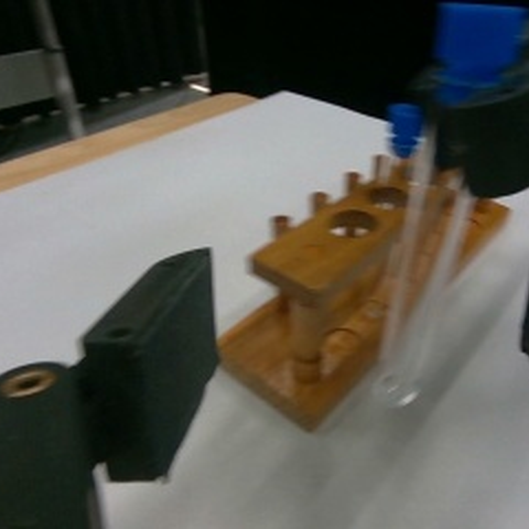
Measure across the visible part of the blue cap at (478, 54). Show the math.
True size ≈ 1.6 cm
Opposite edges: (438, 52), (517, 56)
Apparent size = √((517 - 438)² + (56 - 52)²) = 79 px
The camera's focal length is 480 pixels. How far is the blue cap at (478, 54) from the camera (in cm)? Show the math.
Distance from the camera = focal length × true size / apparent size = 480 × 1.6 / 79 = 9.7 cm
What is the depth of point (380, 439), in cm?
21.9
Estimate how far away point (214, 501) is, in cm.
19.3
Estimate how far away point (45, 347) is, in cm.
25.4
